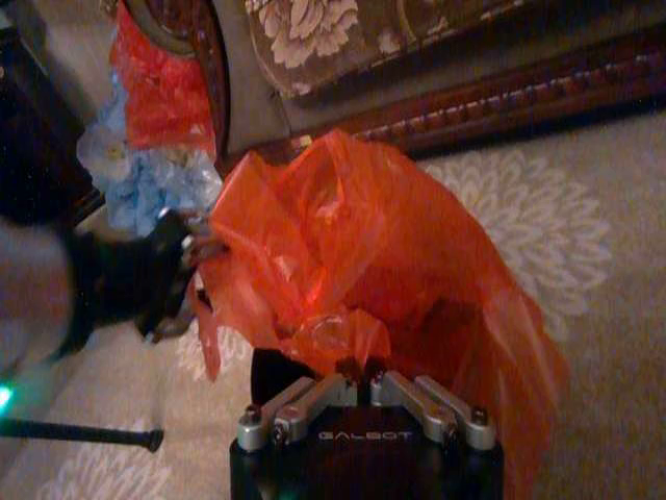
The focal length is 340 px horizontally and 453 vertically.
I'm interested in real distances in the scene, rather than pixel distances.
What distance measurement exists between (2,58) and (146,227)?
1.206 metres

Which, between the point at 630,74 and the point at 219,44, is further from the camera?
the point at 219,44

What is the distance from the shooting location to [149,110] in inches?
39.51

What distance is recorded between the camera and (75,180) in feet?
5.666

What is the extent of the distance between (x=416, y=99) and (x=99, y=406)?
89.2 cm

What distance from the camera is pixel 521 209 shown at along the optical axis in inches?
25.84

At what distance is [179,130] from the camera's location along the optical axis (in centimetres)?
98.9

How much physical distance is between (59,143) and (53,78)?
0.292 meters

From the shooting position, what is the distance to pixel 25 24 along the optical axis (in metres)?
1.653

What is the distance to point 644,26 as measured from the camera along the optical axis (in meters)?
0.544

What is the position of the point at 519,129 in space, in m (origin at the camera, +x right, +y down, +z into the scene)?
(0.427, -0.222, 0.785)

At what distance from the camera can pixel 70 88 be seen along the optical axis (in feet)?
5.965

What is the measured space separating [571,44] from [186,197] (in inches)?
42.78

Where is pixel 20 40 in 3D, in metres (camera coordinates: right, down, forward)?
(-1.573, -0.805, 1.671)

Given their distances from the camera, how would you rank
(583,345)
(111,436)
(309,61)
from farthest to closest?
(309,61) → (111,436) → (583,345)

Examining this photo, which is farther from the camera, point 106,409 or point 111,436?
point 106,409

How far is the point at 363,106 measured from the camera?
2.479ft
